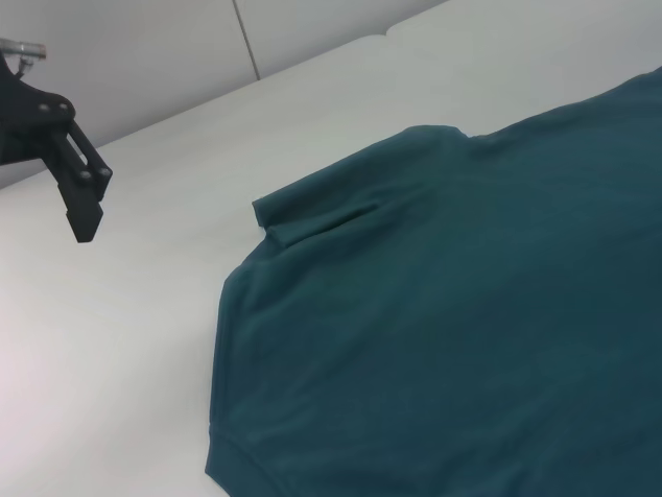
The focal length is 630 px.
> Any idea how far the spot at pixel x=509, y=442 is from the spot at pixel x=446, y=456 (millimetres)?
about 34mm
> Quick one: depth of the spot at pixel x=324, y=135 (millimetres)?
about 647mm
> Am I right that the spot at pixel x=509, y=442 is closer to the camera than the spot at pixel x=135, y=375, or not? (yes/no)
yes
> Quick one: depth of the spot at pixel x=418, y=132 (millimetres)?
about 563mm
> which of the spot at pixel x=446, y=456 and the spot at pixel x=414, y=144 does the camera see from farther away
the spot at pixel x=414, y=144
> Camera distance of the spot at pixel x=611, y=365 (millimetres)?
about 356mm
